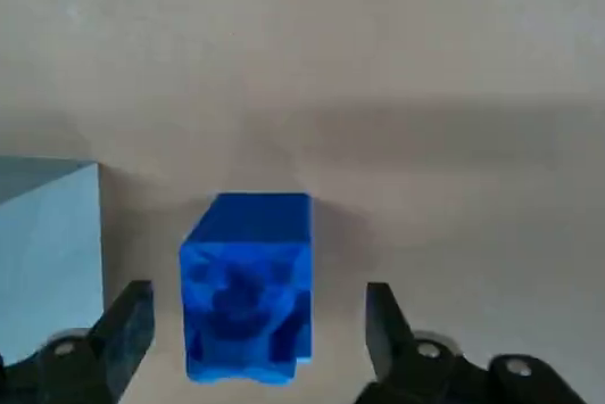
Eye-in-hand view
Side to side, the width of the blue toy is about 0.043 meters.
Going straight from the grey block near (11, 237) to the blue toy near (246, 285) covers 0.085 meters.
